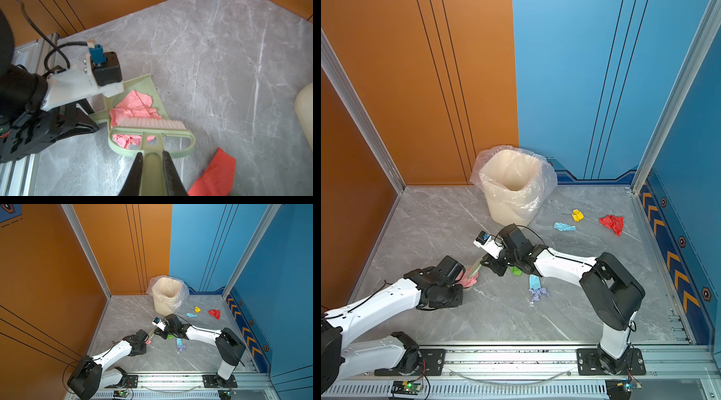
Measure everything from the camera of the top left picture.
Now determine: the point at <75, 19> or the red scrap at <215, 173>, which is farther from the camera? point at <75, 19>
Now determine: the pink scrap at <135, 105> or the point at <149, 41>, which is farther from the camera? point at <149, 41>
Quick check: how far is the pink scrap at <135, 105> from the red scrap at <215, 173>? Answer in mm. 169
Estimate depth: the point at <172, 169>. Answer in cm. 6.4
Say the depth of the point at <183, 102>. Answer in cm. 23.0
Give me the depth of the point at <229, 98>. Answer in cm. 22.2
